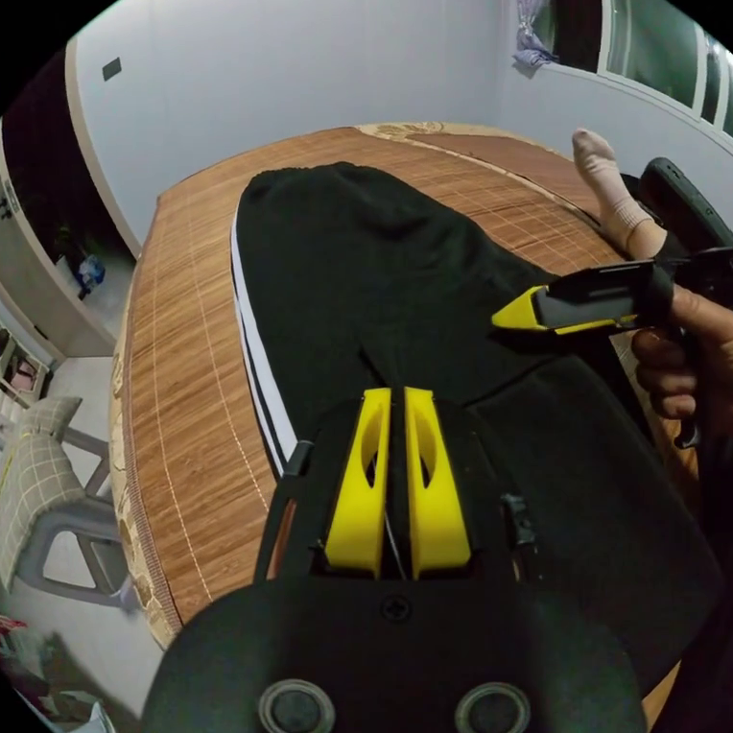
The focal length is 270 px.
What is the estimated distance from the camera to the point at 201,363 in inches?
10.94

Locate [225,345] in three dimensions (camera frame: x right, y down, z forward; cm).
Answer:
(-16.0, -2.6, 28.9)

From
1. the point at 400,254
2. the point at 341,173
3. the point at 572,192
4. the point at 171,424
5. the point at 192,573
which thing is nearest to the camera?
the point at 192,573

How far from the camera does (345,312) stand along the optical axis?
266 millimetres

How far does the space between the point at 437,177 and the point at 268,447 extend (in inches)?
26.81

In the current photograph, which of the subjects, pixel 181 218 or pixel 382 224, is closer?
pixel 382 224

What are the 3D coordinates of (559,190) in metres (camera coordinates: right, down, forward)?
(0.525, -0.524, 0.557)

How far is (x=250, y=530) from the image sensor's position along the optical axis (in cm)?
17.7

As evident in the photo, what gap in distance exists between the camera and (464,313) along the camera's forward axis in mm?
254

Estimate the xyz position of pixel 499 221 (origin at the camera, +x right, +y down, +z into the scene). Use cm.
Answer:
(23.4, -27.3, 42.2)

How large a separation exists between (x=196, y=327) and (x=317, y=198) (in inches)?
9.82

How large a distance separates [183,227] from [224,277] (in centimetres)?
35.8

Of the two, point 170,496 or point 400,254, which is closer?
point 170,496

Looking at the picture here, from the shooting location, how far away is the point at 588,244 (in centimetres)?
38.8

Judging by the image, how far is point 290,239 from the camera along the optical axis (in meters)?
0.33

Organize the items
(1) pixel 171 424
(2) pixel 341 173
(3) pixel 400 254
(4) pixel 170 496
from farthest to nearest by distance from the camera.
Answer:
1. (2) pixel 341 173
2. (3) pixel 400 254
3. (1) pixel 171 424
4. (4) pixel 170 496

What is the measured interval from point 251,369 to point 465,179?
64.7 cm

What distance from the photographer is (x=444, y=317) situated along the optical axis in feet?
0.83

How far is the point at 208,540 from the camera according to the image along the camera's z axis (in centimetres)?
17.1

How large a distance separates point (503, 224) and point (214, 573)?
2.019ft

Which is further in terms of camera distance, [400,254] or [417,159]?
[417,159]

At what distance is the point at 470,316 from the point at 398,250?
132 millimetres

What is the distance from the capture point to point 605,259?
1.183ft
